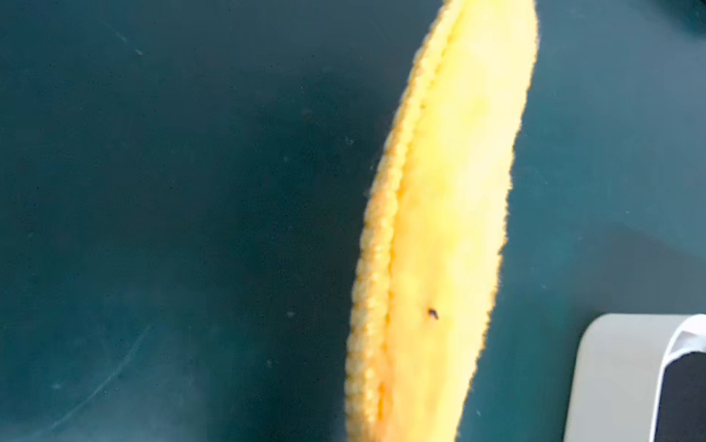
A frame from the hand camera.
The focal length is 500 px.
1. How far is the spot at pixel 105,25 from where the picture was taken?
4.9 inches
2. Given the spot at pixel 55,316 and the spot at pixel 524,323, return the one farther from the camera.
the spot at pixel 524,323
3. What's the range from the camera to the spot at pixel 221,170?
5.5 inches
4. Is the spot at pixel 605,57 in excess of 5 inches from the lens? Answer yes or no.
yes
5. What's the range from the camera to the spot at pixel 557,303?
8.1 inches
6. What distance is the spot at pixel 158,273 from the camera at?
5.2 inches
